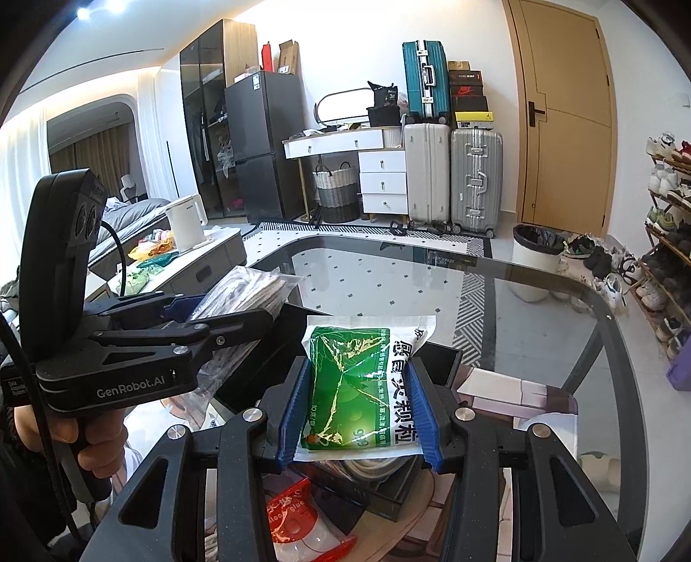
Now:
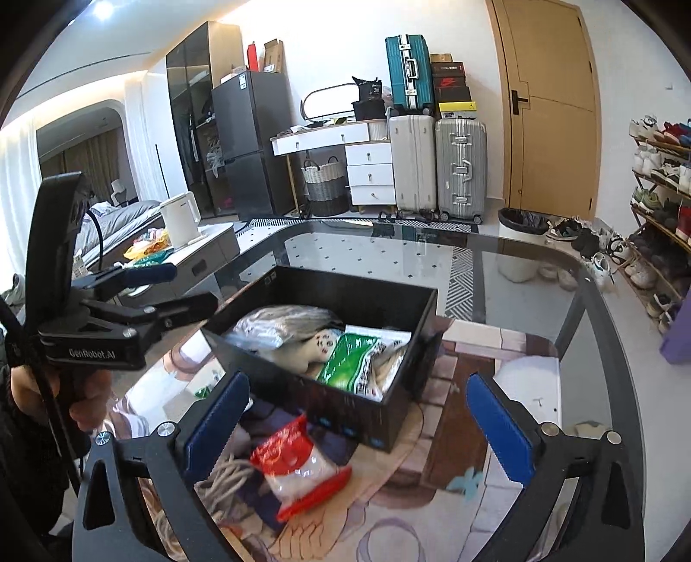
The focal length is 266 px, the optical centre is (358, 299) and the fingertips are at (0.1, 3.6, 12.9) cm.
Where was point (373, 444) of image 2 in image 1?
[379, 514]
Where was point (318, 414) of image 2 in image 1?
[323, 484]
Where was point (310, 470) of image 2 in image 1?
[313, 540]
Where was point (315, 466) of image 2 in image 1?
[319, 536]
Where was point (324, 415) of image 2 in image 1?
[328, 486]
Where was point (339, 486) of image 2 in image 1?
[342, 554]
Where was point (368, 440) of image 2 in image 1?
[374, 511]
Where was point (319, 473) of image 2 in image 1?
[322, 543]
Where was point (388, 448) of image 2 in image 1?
[396, 519]
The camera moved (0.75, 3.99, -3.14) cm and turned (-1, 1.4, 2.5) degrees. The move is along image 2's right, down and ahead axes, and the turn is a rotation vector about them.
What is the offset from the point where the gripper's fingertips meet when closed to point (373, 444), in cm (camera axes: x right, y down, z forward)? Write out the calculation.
In image 1: (379, 514)
Lens distortion: too large to triangulate
Estimated depth ≈ 17.2 cm
Right of the camera ≈ 1.1 cm
Down from the camera ≈ 10.5 cm
Offset = (right, down, depth) − fingertips = (1.1, 10.5, 17.2) − (0.1, 3.6, 12.9) = (1.0, 6.9, 4.3) cm
Between the fingers? no
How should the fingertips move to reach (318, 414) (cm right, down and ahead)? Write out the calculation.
In image 1: (323, 484)
Lens distortion: too large to triangulate
Estimated depth ≈ 18.0 cm
Right of the camera ≈ -2.9 cm
Down from the camera ≈ 8.4 cm
Offset = (right, down, depth) − fingertips = (-2.9, 8.4, 18.0) − (0.1, 3.6, 12.9) = (-3.0, 4.8, 5.1) cm
Between the fingers? no
